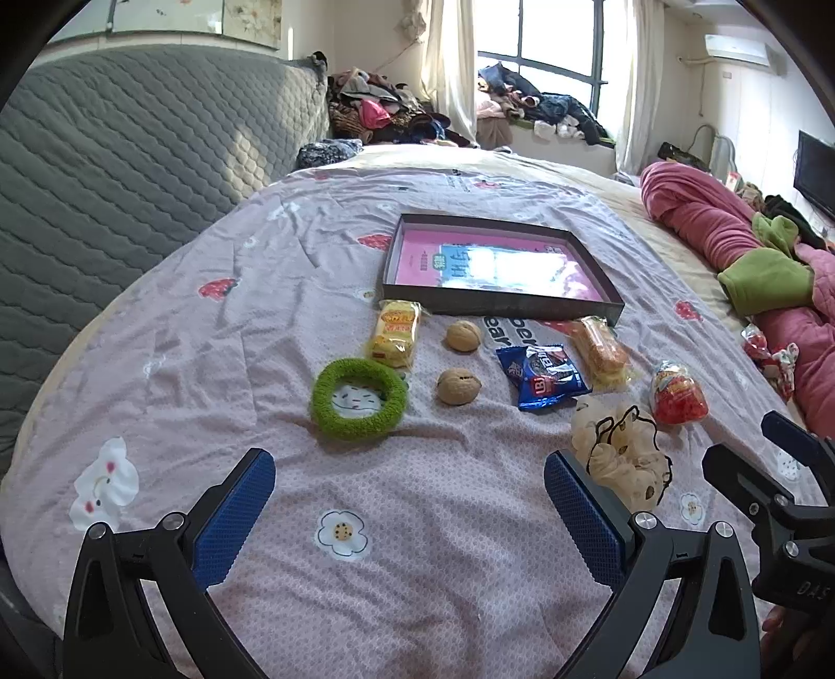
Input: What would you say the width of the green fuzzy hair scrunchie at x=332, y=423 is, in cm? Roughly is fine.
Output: My estimate is 7 cm.
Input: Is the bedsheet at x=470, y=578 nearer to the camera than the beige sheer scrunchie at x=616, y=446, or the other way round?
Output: That's the bedsheet.
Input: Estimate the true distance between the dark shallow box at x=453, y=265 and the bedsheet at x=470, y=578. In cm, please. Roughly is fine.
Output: About 39 cm.
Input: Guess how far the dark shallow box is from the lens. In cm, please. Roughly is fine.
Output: Close to 44 cm.
